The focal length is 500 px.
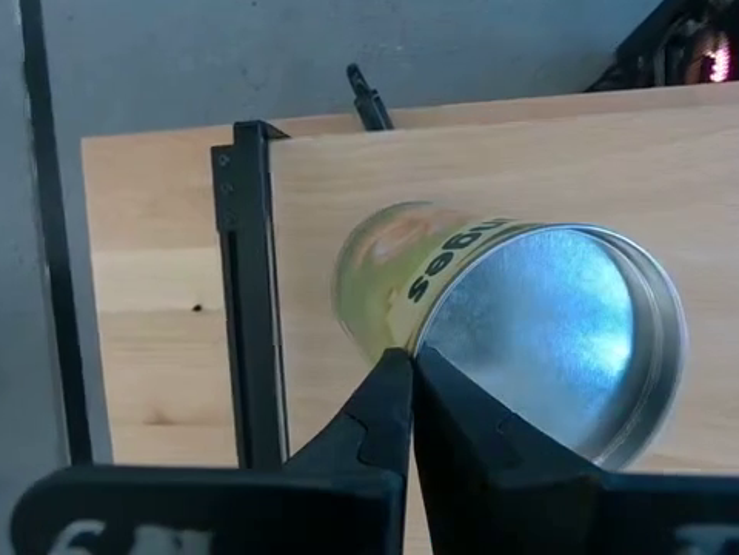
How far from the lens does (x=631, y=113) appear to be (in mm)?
200

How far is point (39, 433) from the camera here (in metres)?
1.345

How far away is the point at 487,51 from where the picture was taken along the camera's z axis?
1.079 m

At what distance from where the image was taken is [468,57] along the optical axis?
1085 mm

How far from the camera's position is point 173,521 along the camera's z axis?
3.6 centimetres

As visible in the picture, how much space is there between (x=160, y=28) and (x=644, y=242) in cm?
130.2

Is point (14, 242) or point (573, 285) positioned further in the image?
point (14, 242)

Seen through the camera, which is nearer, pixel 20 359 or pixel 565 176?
pixel 565 176

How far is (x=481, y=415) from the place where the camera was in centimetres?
7.3

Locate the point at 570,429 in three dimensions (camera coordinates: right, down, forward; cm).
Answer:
(5.6, 4.2, 13.9)

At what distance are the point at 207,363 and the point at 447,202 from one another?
254mm

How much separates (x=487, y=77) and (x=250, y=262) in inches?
40.13

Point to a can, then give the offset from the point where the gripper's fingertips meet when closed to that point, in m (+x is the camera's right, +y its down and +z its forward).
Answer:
(510,316), offset (0.029, -0.010, 0.022)

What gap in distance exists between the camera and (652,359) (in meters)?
0.138

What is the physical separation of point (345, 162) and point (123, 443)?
33.2 cm

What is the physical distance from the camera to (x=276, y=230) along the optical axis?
0.224 meters

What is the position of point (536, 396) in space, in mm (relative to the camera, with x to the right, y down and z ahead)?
(46, 33, 137)
